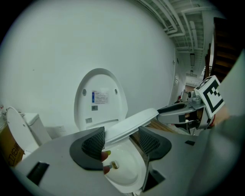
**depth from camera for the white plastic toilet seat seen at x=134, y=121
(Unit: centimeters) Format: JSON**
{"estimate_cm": 9.8}

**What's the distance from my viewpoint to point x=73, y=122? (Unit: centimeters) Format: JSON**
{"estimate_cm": 46.0}

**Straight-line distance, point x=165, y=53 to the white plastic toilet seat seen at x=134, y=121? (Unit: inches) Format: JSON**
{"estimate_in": 65.9}

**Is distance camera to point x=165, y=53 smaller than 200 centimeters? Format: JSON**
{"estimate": true}

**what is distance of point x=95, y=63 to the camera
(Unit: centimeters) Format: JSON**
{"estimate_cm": 43.9}

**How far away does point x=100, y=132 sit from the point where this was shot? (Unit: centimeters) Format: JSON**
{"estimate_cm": 7.4}

